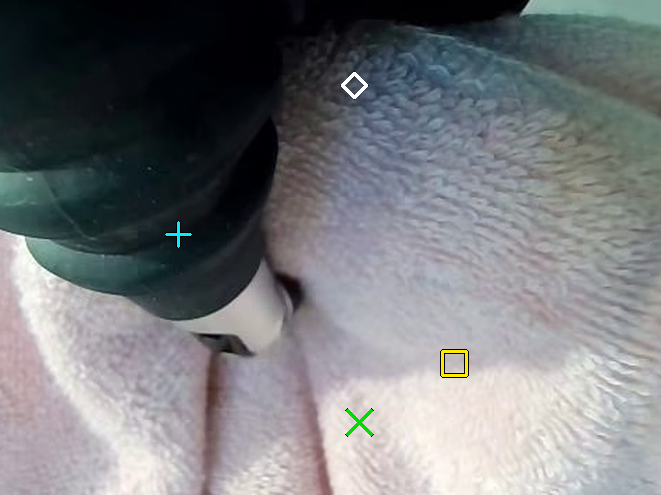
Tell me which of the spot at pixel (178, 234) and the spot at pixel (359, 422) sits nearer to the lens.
The spot at pixel (178, 234).
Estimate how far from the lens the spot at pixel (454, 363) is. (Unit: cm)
Approx. 8.7 centimetres.
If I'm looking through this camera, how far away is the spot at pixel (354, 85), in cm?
Approx. 6.7 centimetres.
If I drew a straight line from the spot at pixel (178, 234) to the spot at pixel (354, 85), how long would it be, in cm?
Approx. 3.6 centimetres.
